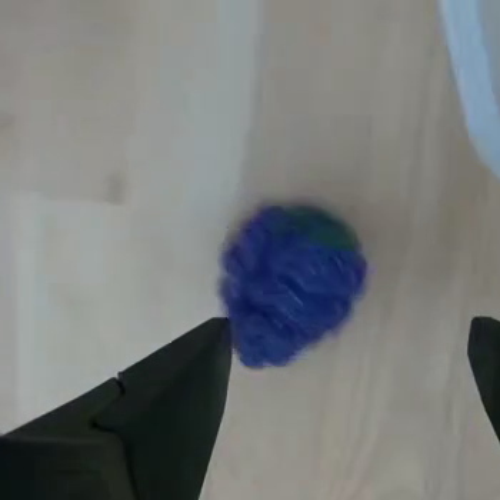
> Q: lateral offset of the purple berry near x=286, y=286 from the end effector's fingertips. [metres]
0.019 m left, approximately.
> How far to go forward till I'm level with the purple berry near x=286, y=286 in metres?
Looks like 0.047 m.
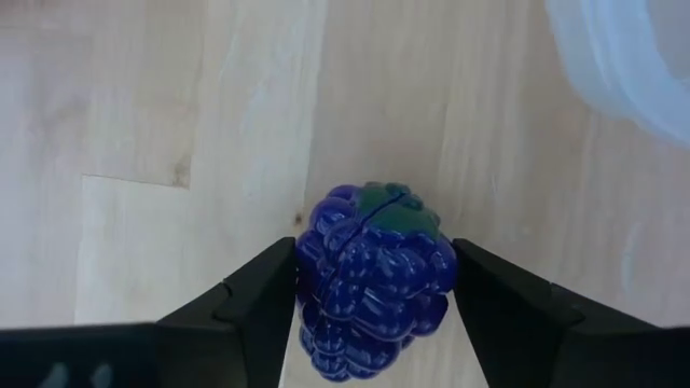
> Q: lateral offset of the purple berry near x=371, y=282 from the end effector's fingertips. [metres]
0.004 m left, approximately.
